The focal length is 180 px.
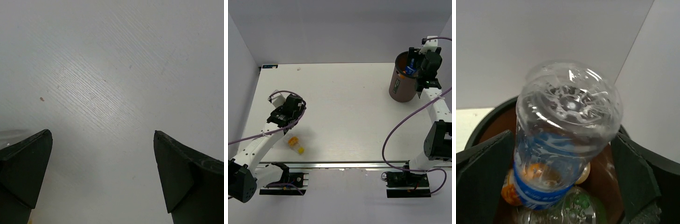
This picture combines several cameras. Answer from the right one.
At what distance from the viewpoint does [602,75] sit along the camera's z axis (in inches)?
19.18

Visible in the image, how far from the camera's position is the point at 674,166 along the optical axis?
0.078m

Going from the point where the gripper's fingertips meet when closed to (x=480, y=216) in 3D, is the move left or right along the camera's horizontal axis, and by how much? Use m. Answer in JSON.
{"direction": "left", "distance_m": 0.042}

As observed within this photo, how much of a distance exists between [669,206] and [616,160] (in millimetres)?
70

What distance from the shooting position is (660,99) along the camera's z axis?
1.138 ft

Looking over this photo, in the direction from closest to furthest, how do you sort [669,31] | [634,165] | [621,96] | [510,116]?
[634,165], [510,116], [669,31], [621,96]

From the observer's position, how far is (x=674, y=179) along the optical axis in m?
0.059

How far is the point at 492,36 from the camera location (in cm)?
35.3

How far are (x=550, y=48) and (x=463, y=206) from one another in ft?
1.191

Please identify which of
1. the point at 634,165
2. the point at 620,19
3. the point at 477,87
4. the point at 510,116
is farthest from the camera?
the point at 477,87

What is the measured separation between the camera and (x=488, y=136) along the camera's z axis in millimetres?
215

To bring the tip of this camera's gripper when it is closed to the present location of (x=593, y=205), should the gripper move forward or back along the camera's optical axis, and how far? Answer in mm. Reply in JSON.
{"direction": "forward", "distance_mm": 76}

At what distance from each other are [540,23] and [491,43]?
0.106 metres

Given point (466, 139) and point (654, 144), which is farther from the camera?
point (466, 139)

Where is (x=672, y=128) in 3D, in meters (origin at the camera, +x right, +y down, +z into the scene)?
(0.187, 0.030, 0.321)

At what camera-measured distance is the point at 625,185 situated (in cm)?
11.1

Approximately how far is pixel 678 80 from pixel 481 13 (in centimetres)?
35.5

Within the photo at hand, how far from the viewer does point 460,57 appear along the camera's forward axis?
376 mm

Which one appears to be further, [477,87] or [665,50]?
[477,87]

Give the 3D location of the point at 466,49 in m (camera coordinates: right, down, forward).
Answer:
(-0.202, -0.125, 0.366)

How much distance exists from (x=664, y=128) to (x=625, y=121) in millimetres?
140

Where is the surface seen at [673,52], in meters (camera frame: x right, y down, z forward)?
(0.181, -0.102, 0.309)

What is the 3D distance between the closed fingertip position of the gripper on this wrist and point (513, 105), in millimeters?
108

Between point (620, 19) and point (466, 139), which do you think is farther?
point (466, 139)

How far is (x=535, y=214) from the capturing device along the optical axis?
20.7cm

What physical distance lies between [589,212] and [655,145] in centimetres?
21.9

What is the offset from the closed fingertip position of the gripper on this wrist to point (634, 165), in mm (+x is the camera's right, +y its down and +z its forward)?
(40, 9, -54)
